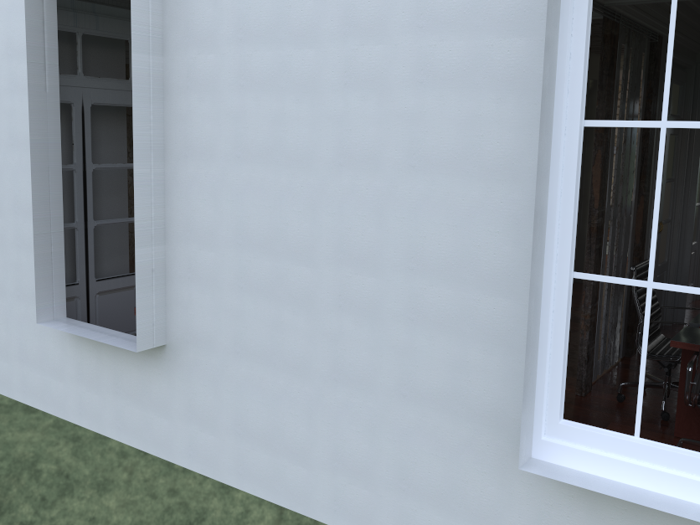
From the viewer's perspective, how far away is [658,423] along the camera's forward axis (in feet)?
16.6

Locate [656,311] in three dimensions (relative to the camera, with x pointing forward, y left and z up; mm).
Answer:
(5484, -2267, -359)

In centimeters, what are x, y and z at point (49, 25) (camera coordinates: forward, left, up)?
(442, 180, 142)

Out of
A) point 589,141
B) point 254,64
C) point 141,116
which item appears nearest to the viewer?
point 254,64

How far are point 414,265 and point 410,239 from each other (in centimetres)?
11

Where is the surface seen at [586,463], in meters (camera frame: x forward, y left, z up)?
(2.73, -0.87, -0.74)

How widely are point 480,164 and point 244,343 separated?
5.30 ft

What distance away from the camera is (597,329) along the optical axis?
5.78 metres

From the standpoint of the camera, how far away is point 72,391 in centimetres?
483

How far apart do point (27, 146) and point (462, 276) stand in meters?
3.18

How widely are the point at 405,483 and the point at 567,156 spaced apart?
1652 mm

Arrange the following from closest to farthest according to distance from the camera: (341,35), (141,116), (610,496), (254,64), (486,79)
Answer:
(610,496), (486,79), (341,35), (254,64), (141,116)

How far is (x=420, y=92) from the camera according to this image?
122 inches

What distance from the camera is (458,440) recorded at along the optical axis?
319 cm

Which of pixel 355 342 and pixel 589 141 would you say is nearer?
pixel 355 342

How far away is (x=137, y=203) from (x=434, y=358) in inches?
71.5

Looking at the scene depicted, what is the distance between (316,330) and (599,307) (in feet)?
9.97

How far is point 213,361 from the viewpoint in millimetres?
4023

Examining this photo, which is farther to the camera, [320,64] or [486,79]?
[320,64]

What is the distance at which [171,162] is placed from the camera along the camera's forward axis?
158 inches

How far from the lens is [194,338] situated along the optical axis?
4.09 m

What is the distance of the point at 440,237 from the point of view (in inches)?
123
